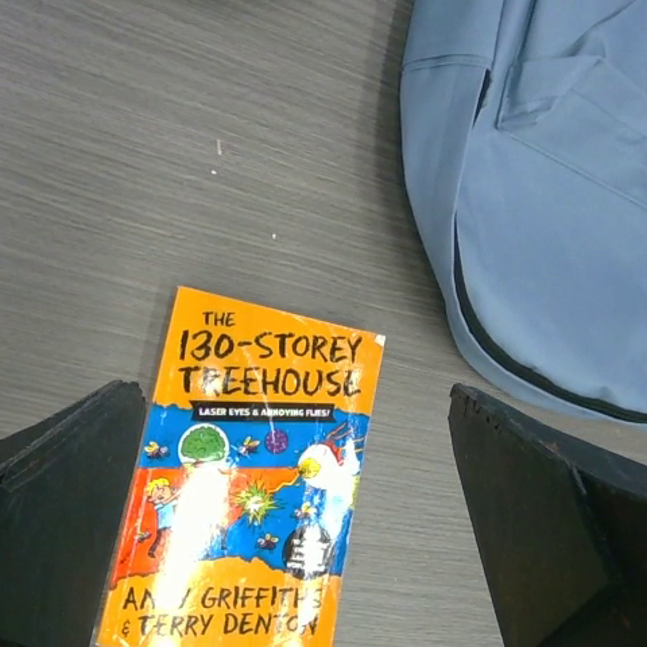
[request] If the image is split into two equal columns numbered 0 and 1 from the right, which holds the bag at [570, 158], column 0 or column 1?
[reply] Column 0
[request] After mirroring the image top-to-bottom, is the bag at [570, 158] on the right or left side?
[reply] Right
